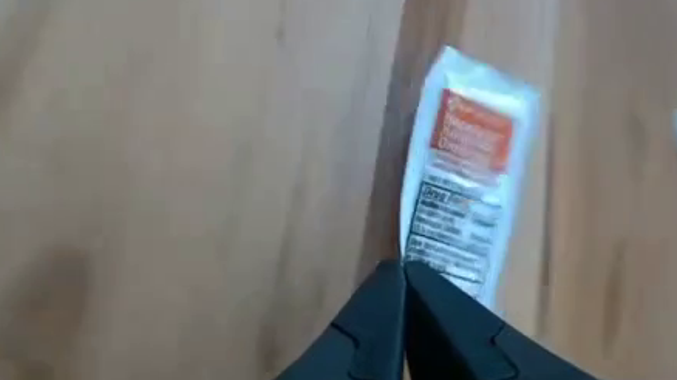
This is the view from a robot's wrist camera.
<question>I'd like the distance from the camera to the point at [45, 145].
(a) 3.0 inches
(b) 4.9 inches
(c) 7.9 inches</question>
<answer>b</answer>
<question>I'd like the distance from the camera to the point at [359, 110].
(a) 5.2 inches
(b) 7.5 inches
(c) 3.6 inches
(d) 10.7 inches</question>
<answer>a</answer>
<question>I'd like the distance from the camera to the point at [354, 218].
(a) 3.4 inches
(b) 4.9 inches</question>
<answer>b</answer>
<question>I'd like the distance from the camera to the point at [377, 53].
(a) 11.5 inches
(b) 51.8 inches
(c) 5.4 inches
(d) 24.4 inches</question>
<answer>c</answer>
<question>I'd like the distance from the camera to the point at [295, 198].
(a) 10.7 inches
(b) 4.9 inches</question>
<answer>b</answer>
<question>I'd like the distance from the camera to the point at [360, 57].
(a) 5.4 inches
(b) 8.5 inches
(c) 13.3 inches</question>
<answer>a</answer>
